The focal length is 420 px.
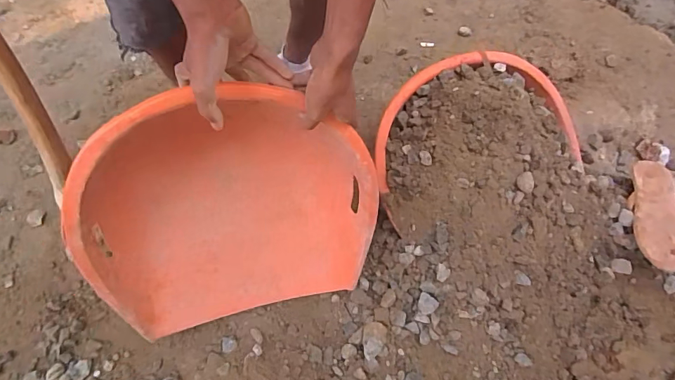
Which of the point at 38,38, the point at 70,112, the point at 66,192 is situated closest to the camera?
the point at 66,192

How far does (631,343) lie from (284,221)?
717 millimetres

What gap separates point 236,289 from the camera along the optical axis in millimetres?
747

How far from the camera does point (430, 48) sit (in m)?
1.104

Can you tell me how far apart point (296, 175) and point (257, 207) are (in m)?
0.089

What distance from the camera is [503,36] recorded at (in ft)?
3.718

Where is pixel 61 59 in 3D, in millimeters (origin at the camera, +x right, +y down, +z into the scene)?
(-701, -332, 1057)

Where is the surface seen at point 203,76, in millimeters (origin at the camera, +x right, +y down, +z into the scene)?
(-136, -115, 421)

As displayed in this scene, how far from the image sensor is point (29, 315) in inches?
30.79

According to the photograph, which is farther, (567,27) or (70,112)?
(567,27)

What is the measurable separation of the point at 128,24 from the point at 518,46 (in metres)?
0.968

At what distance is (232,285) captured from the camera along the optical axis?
2.444 feet

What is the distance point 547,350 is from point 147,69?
3.520 feet

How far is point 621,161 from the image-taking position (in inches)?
38.41

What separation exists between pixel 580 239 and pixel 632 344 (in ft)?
0.723

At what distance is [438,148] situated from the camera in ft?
2.531

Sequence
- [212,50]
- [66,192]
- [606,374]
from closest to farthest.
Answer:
[212,50] → [66,192] → [606,374]

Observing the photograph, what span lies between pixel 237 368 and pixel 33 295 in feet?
1.409

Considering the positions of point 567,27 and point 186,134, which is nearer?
point 186,134

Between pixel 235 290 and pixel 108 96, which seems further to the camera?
pixel 108 96

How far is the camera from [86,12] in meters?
1.137

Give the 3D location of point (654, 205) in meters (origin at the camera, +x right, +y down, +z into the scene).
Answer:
(0.642, 0.031, 0.841)

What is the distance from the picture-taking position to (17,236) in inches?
33.73
